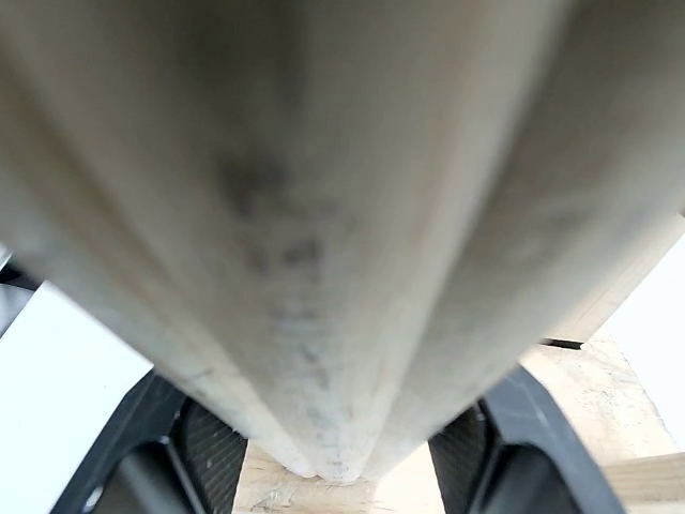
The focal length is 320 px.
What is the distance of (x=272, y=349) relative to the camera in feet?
0.165

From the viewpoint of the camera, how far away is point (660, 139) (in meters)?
0.042

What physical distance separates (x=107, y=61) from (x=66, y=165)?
0.049 feet

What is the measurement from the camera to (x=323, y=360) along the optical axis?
51 millimetres

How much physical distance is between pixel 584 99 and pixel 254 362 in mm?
58

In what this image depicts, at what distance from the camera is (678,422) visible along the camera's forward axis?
183 millimetres

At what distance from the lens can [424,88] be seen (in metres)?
0.040

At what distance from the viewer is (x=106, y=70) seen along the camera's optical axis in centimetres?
4.1

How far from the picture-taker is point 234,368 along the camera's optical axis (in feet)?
0.175

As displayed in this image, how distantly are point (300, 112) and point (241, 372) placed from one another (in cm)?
4.0

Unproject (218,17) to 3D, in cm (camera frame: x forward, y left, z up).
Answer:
(3.9, 1.4, 3.1)

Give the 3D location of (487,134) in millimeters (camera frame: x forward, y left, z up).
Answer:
(42, -19, 18)

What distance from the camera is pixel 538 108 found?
1.62 inches

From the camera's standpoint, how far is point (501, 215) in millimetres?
44

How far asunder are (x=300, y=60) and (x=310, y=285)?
0.092ft

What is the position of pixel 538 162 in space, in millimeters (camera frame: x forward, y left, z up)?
(42, -26, 15)

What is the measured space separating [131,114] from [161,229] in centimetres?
1.5
